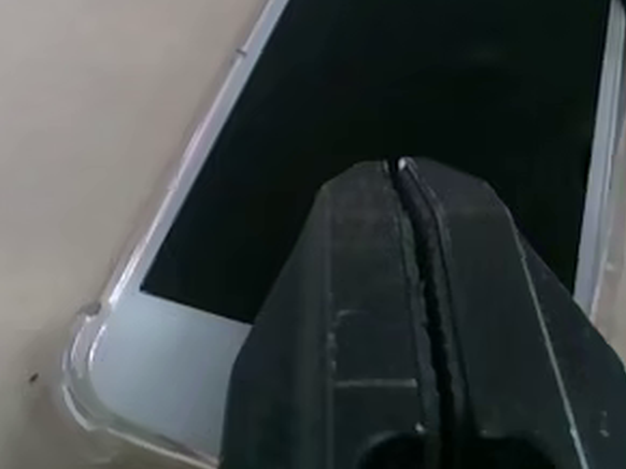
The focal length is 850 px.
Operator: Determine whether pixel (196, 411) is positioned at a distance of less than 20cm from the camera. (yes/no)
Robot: Yes.
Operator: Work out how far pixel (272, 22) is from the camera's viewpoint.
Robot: Roughly 13cm.
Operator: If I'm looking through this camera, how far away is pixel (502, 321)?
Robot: Roughly 7cm.
